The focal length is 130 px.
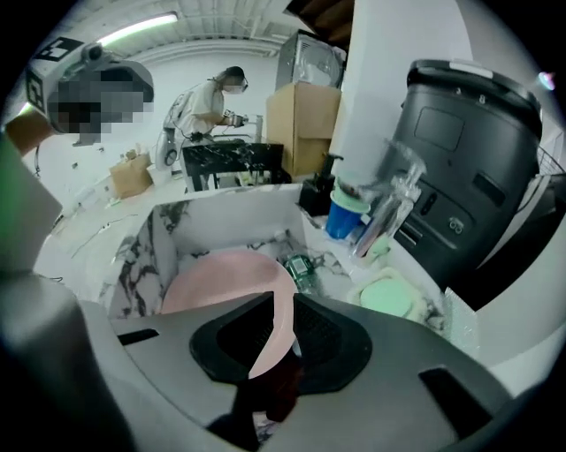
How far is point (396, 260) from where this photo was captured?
0.18 m

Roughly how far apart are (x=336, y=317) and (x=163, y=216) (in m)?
0.34

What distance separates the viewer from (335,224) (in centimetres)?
23.6

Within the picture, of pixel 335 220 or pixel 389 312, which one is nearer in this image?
pixel 389 312

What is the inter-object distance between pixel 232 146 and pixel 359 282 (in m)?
0.70

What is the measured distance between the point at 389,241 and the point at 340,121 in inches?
24.66

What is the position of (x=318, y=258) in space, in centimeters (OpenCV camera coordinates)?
(7.2, 6.9, 26.6)

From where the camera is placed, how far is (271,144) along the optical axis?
24.52 inches

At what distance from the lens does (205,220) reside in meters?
0.28

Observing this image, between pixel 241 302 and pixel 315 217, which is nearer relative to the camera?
pixel 241 302

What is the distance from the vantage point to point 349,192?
0.609 feet

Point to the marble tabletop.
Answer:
(133, 260)

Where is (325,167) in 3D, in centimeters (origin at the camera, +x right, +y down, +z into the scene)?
(8.7, -12.1, 25.8)

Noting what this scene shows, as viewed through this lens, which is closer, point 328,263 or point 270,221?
point 328,263

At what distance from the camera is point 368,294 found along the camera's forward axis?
0.477 feet

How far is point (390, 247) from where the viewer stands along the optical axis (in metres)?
0.19

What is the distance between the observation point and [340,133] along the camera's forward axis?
534mm

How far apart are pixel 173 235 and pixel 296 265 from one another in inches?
11.60
